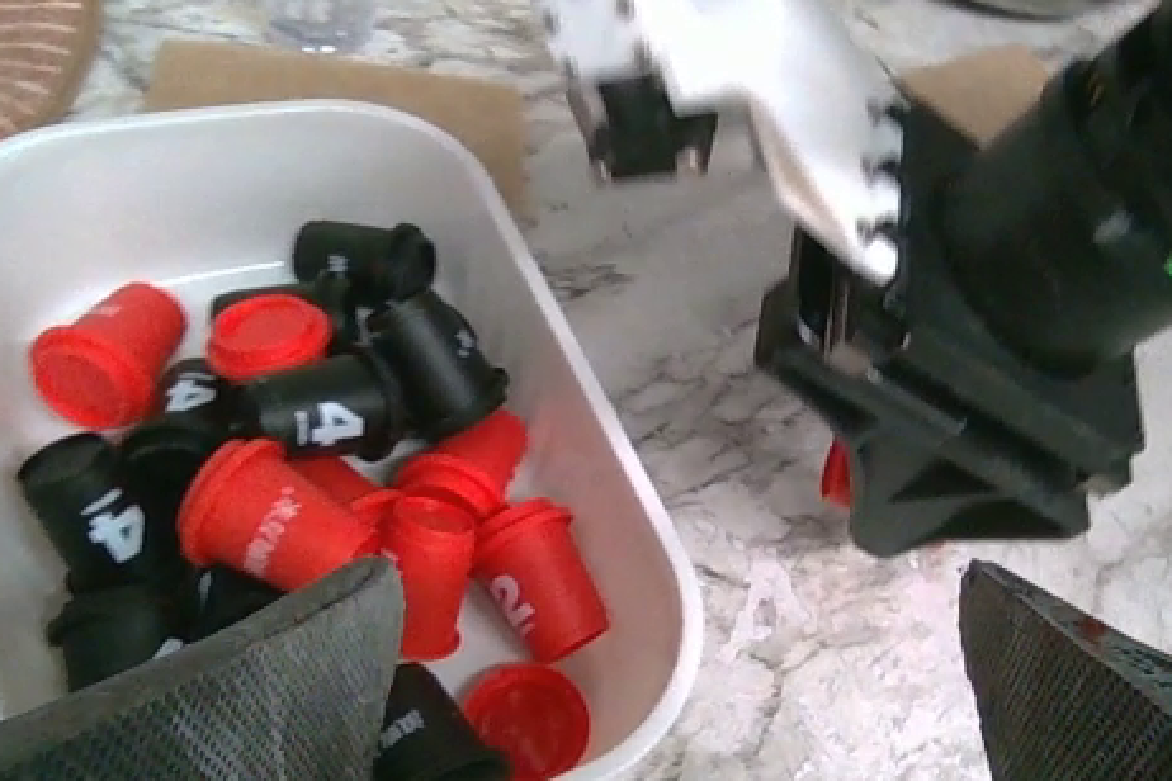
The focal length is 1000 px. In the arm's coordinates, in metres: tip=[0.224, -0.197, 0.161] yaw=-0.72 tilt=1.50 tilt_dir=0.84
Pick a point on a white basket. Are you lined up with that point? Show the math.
White basket: pixel (188, 201)
Where the gripper would land if lowered vertically: (563, 774)
Offset right in the picture ≈ -0.136 m
Offset up in the picture ≈ 0.189 m
Picture right, in the arm's axes = (cos(yaw), sin(yaw)) = (cos(-0.72), sin(-0.72)) = (0.752, -0.659)
Picture up, in the arm's axes = (-sin(yaw), cos(yaw)) = (0.659, 0.752)
Move = offset right × picture right + offset up × picture up = -0.136 × (0.752, -0.659) + 0.189 × (0.659, 0.752) = (0.022, 0.232) m
Goal = tip + move = (0.224, -0.197) + (0.022, 0.232) = (0.246, 0.035) m
Length of the move = √(0.022² + 0.232²) = 0.233 m
Lined up (within 0.02 m)? 0.233 ≥ 0.02, so no
